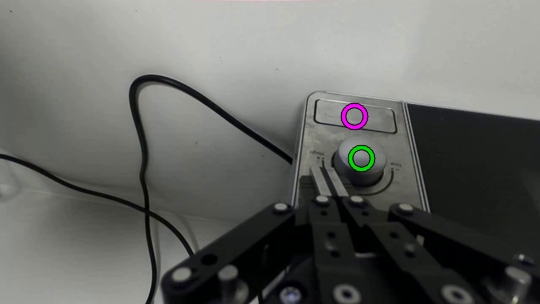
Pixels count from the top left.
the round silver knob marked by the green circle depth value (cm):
17.7
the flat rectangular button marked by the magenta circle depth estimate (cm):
21.8
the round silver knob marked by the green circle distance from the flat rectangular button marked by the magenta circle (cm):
5.3
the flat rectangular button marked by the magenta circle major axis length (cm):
6.1
